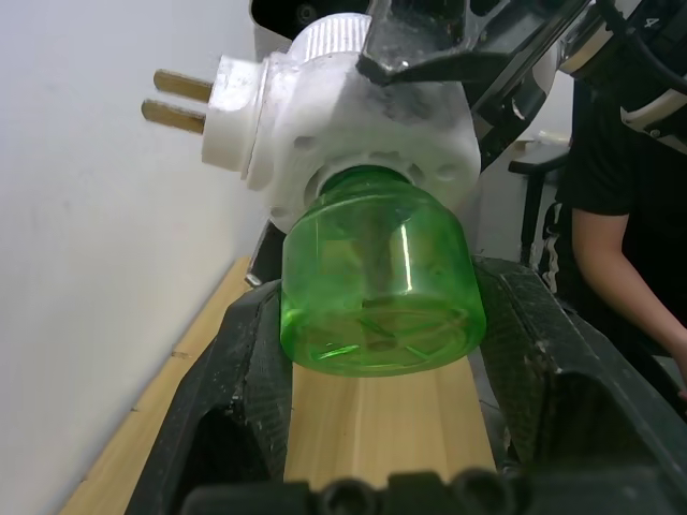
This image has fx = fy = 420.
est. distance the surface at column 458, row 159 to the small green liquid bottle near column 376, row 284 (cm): 4
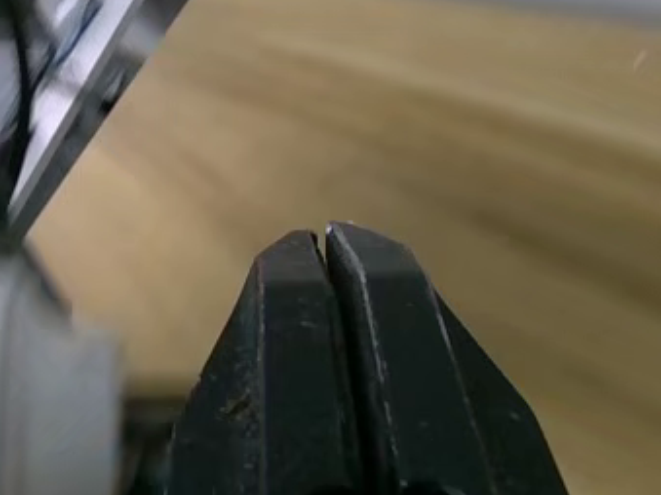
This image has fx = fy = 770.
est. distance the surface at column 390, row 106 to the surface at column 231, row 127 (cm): 14
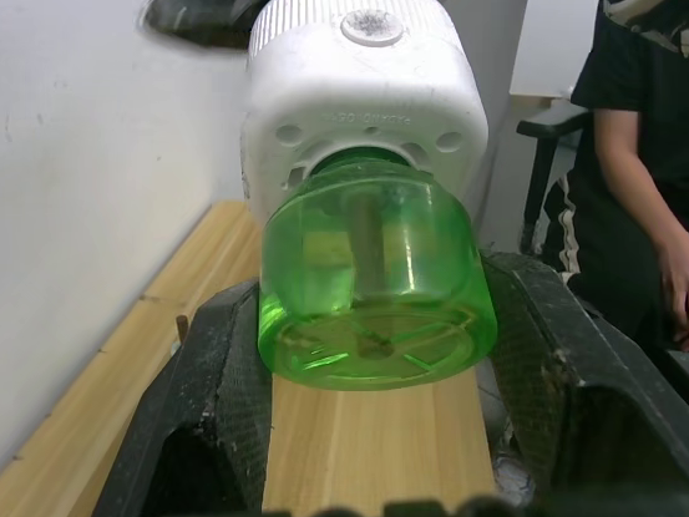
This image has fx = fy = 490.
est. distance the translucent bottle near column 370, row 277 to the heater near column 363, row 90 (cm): 4
